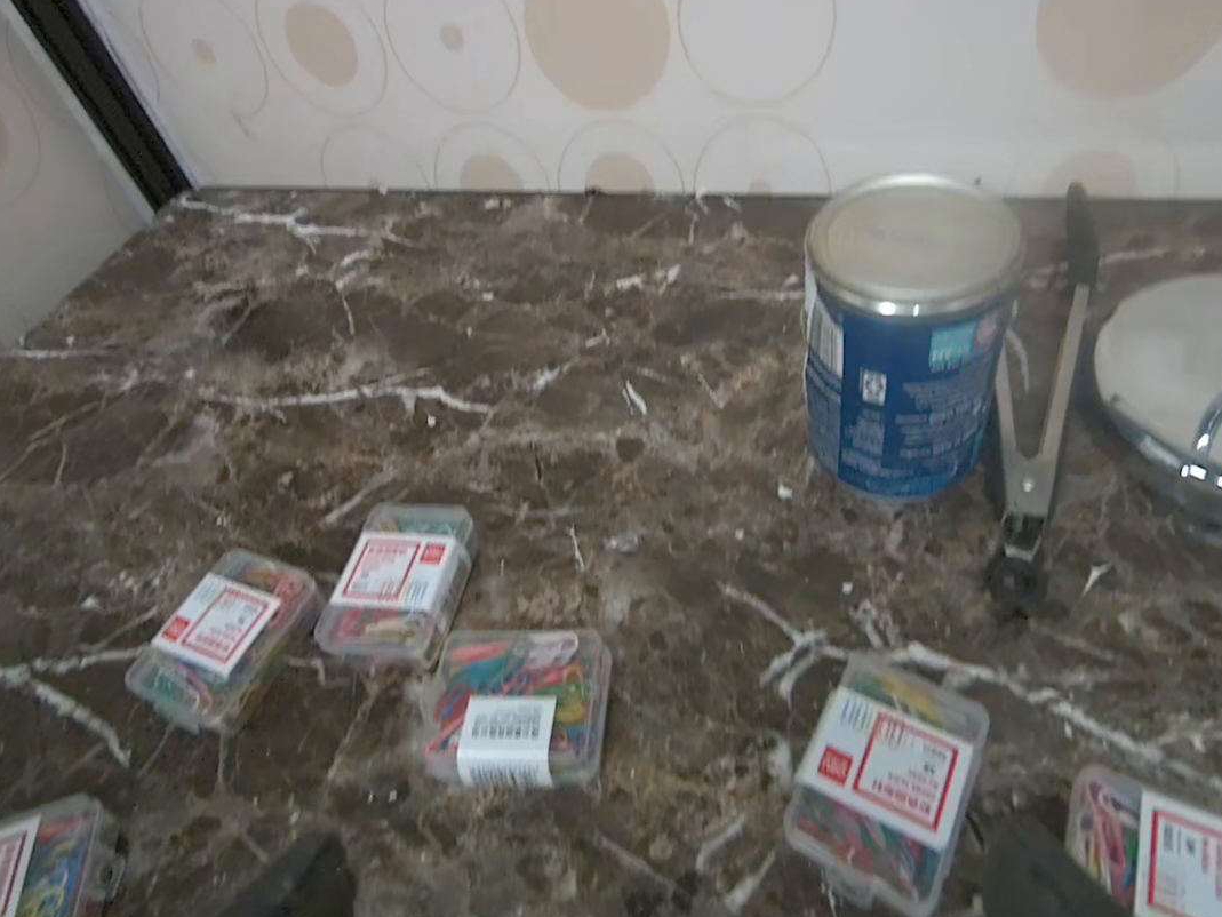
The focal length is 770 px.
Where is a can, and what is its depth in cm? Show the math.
Location: (912, 262)
Edge pixels: (805, 316), (998, 356)
Size in the image = √((998 - 805)² + (356 - 316)²) = 197 px
Physical size ≈ 7.8 cm
Distance = focal length × physical size / size in the image = 770 × 7.8 / 197 = 30.5 cm
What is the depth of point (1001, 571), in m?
0.325
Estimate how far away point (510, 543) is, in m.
0.379
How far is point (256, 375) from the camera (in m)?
0.494
